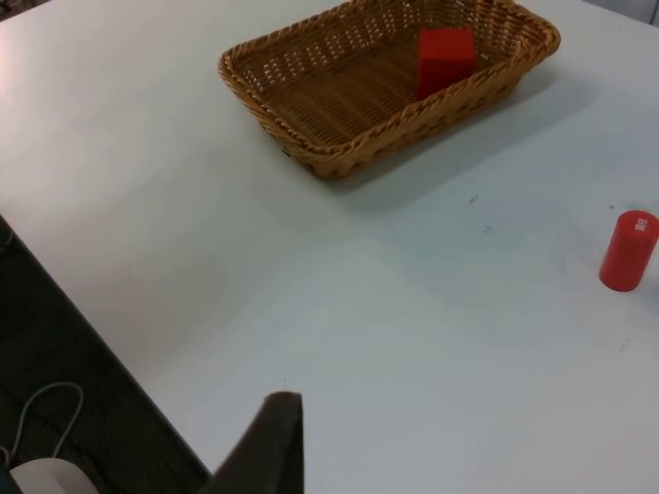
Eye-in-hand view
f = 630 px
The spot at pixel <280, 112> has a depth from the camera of 62 centimeters.
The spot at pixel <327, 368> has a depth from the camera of 45 centimeters.
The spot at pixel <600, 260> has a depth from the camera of 50 centimeters.
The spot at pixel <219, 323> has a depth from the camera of 48 centimeters.
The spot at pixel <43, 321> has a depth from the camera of 143 centimeters.
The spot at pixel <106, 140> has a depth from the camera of 64 centimeters.
